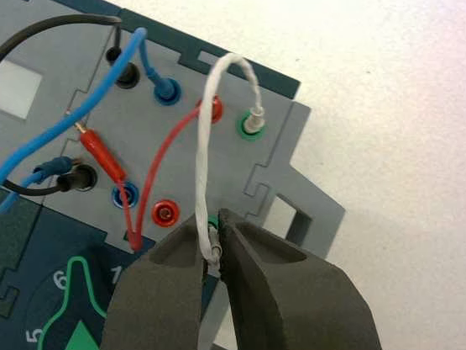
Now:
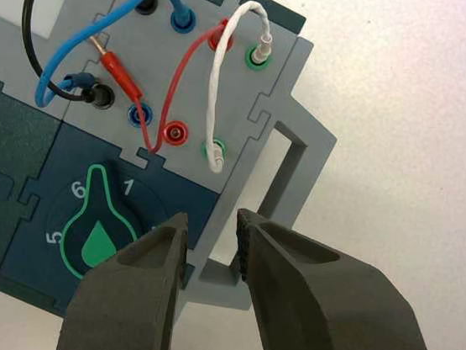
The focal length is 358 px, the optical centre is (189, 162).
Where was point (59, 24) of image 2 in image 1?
[36, 104]
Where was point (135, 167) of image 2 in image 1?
[123, 253]
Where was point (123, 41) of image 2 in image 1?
[104, 117]
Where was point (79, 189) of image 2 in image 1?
[62, 280]
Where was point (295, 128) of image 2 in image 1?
[298, 200]
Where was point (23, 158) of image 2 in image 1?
out of view
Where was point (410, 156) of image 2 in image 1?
[428, 210]
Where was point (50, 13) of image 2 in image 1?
[27, 92]
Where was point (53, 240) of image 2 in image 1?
[33, 338]
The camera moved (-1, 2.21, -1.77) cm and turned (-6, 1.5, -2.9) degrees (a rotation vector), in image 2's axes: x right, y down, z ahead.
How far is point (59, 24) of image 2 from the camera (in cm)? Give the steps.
Match in image 1: (36, 104)
Lens distortion: small
With the camera's turn undone = (36, 104) rotated by (6, -1.5, 2.9) degrees = (25, 56)
Shift in x = 25 − 59 = -34 px
Pixels from centre = 25 − 189 = -164 px
Depth = (focal length × move right − pixels from centre × move ahead) ÷ shift = (358 × (-1) − (-164) × (-1.77)) ÷ (-34) = (-358 − 290.28) ÷ (-34) = -648.28 ÷ (-34) = 19.1 cm
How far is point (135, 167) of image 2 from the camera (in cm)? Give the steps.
Match in image 1: (123, 253)
Lens distortion: small
With the camera's turn undone = (123, 253) rotated by (6, -1.5, 2.9) degrees = (111, 211)
Shift in y = 211 − 167 = 44 px
Pixels from centre = 211 − 162 = 49 px
Depth = (focal length × move down − pixels from centre × move ahead) ÷ shift = (358 × 2.21 − 49 × (-1.77)) ÷ 44 = (791.18 − (-86.73)) ÷ 44 = 877.91 ÷ 44 = 20.0 cm
